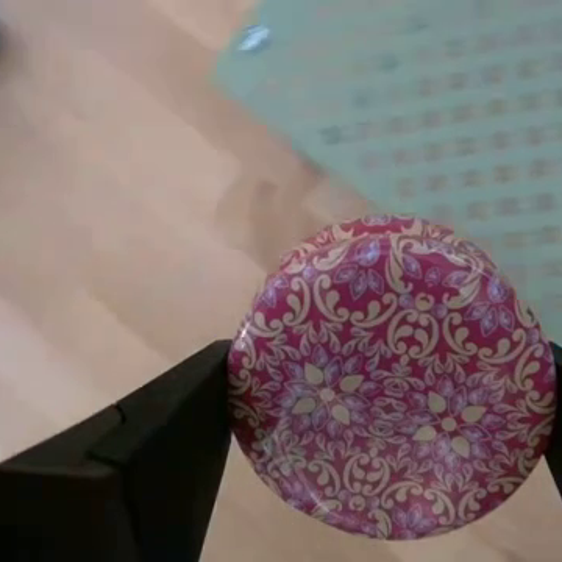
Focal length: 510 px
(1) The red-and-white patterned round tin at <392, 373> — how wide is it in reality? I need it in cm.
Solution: 5.7 cm
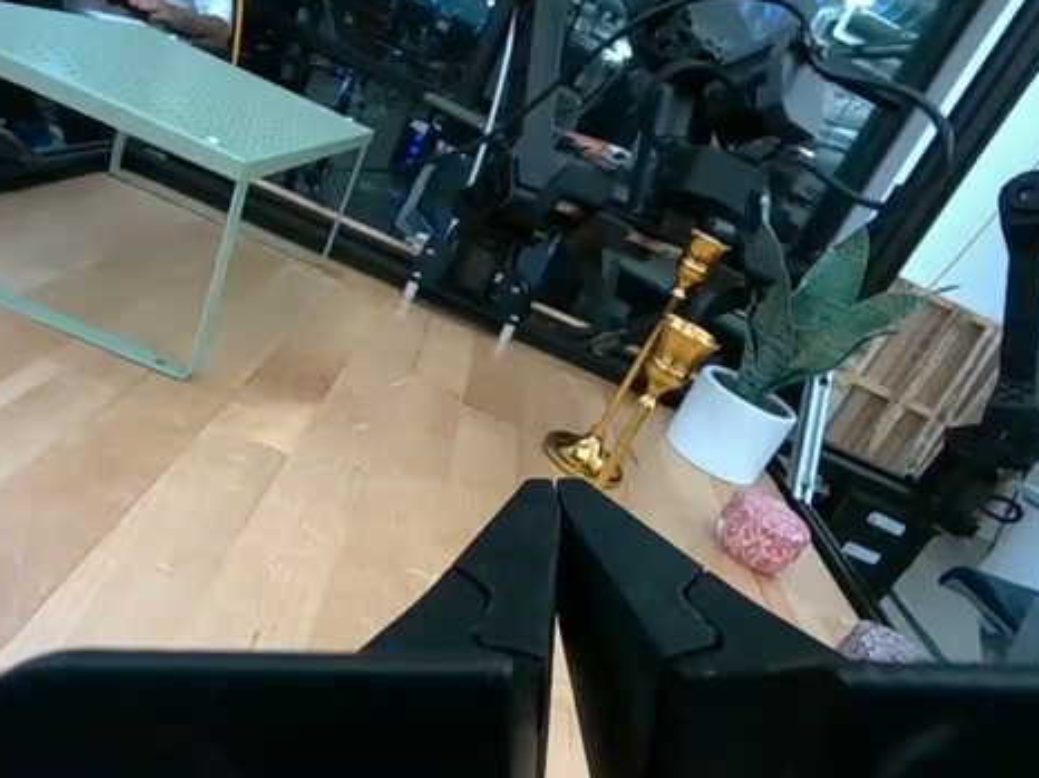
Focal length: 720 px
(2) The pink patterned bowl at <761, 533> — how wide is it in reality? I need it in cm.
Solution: 5.8 cm
